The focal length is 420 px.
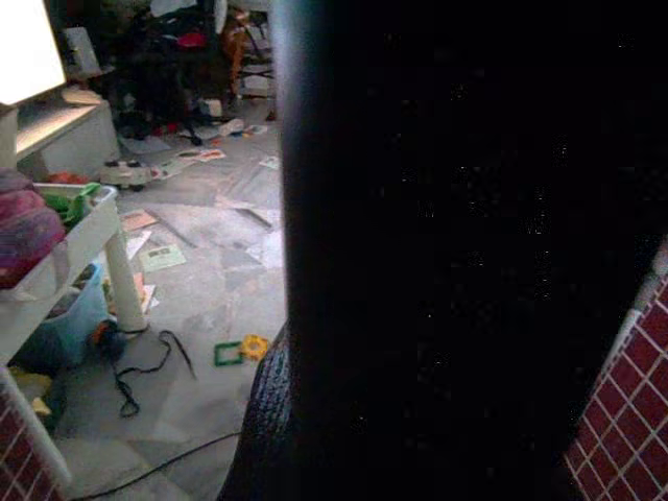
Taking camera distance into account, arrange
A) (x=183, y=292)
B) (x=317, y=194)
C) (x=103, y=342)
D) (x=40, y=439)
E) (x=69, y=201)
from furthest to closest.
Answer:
(x=183, y=292) > (x=103, y=342) > (x=69, y=201) > (x=40, y=439) > (x=317, y=194)

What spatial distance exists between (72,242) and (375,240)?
84.6 centimetres

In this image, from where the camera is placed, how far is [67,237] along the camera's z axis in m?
0.75

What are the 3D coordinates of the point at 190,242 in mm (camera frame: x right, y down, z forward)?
(-486, -5, 1447)

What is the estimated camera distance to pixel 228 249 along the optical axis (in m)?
1.42

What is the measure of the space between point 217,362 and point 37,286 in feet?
1.51

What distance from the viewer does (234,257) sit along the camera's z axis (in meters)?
1.39

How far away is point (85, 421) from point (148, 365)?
16.7cm

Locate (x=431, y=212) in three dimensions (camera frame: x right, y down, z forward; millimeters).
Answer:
(14, -5, 60)

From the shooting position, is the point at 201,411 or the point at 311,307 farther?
the point at 201,411

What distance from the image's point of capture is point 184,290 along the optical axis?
1.24m

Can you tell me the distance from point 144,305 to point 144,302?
0.57 inches

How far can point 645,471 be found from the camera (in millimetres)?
560

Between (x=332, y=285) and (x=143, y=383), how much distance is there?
3.439 ft

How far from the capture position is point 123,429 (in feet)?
2.87

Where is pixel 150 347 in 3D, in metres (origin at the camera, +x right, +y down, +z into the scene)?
(-0.454, 0.257, 1.054)

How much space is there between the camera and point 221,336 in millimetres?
1096

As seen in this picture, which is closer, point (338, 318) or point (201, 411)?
point (338, 318)

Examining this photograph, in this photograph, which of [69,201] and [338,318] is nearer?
[338,318]

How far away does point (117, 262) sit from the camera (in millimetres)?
967

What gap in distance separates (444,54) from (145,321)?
1.17 metres

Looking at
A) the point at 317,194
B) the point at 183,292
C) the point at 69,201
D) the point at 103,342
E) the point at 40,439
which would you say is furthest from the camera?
the point at 183,292

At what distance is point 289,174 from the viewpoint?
61mm
